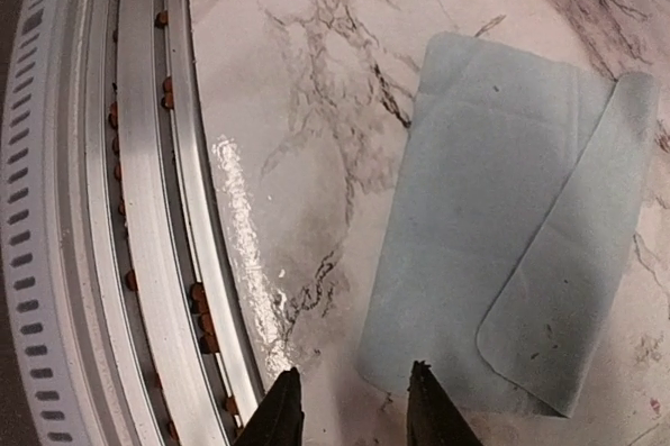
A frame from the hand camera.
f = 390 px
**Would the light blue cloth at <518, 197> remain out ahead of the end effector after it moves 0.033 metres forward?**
yes

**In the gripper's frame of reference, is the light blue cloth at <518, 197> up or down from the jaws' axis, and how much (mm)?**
Go 28 millimetres up.

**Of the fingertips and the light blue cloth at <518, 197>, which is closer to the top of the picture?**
The light blue cloth at <518, 197> is closer to the top edge than the fingertips.

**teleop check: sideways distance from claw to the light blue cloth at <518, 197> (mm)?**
Roughly 60 millimetres to the right.

